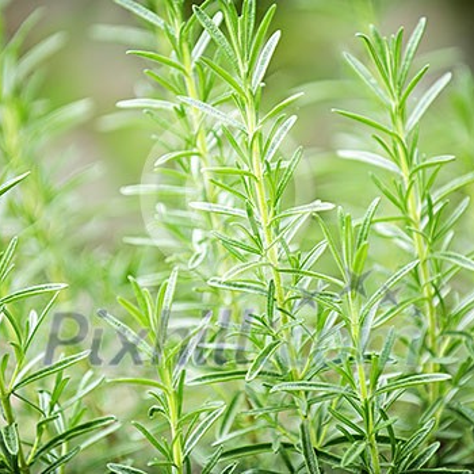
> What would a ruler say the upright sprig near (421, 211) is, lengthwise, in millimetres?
120 millimetres, roughly.
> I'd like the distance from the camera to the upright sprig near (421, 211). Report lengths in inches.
The upright sprig near (421, 211) sits about 14 inches away.
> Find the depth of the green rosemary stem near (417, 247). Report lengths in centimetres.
Looks like 35 centimetres.
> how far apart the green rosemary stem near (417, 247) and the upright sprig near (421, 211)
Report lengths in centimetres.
approx 1 centimetre
